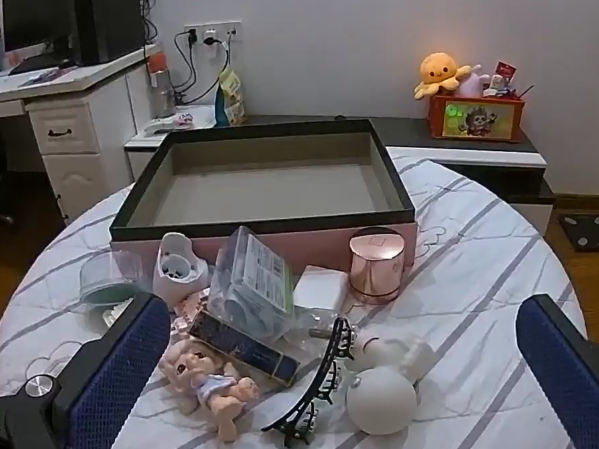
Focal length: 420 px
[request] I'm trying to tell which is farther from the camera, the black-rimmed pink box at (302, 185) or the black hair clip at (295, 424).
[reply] the black-rimmed pink box
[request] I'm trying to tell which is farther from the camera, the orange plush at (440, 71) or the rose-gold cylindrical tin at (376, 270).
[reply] the orange plush
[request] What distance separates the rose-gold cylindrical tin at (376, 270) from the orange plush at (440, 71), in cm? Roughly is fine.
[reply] 116 cm
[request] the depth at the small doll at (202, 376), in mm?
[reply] 234 mm
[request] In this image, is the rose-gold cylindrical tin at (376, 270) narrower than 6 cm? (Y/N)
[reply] Y
